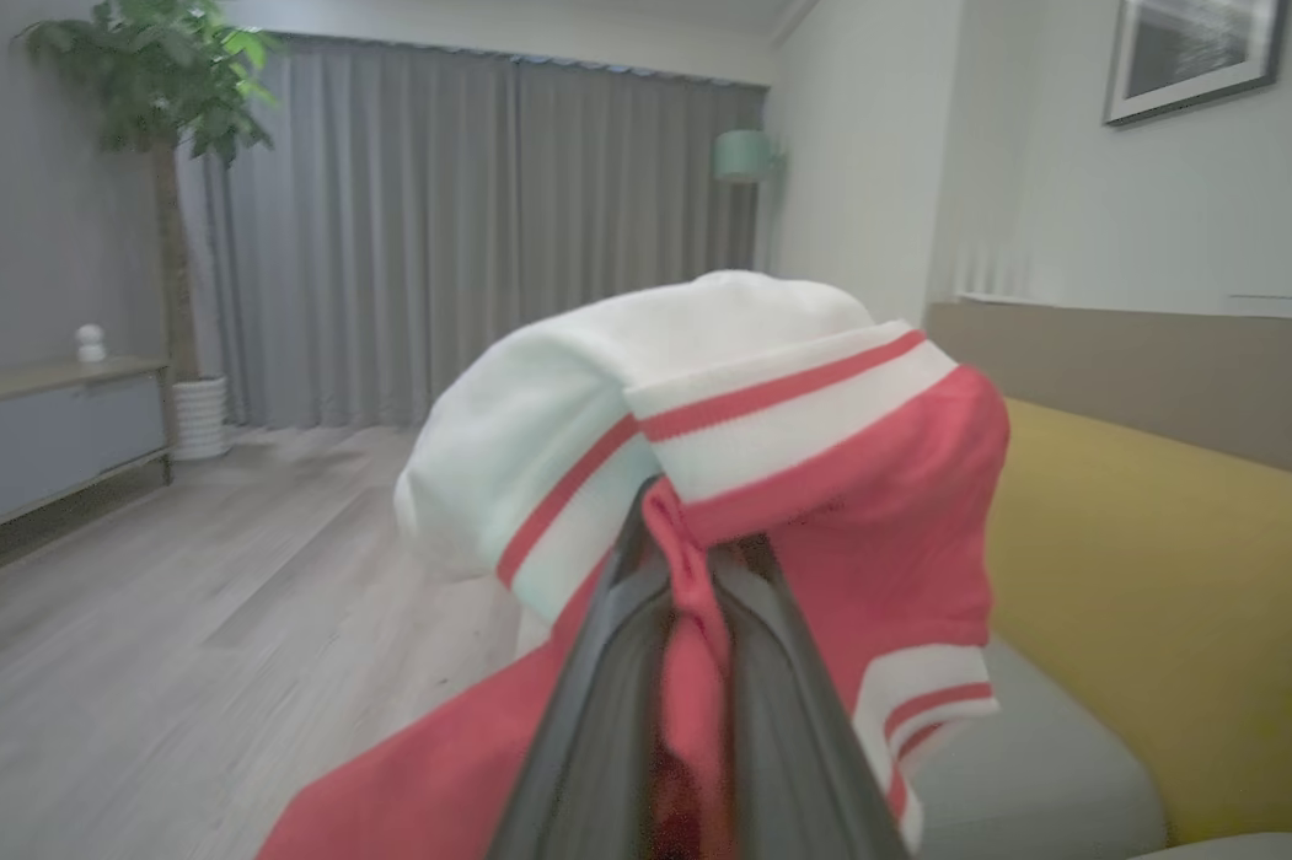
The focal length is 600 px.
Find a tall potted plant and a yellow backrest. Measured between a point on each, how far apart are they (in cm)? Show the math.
Tall potted plant: pixel (161, 59), depth: about 209.3 cm
Yellow backrest: pixel (1226, 597), depth: about 67.4 cm
Gap in the image plane: about 301.3 cm
Depth gap = 209.3 - 67.4 = 141.9 cm
Distance = sqrt(gap in the image plane^2 + depth gap^2) = sqrt(301.3^2 + 141.9^2) = 333.0 cm
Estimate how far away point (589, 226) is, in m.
3.396
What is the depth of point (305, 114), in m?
2.995
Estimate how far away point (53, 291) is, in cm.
206.5
